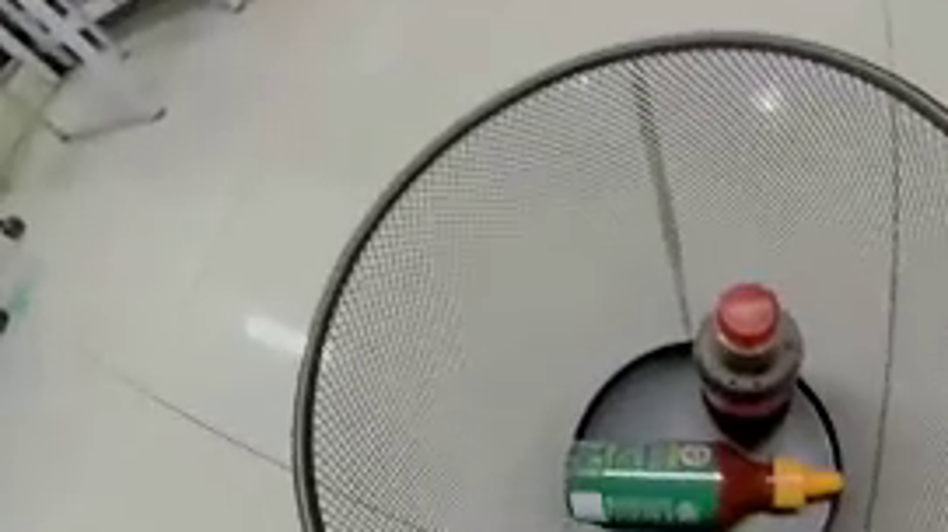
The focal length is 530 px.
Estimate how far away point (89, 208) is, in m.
0.944
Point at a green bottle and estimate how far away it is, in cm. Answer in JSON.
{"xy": [669, 488], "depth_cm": 32.3}
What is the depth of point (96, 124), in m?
1.169
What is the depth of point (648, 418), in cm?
36.7
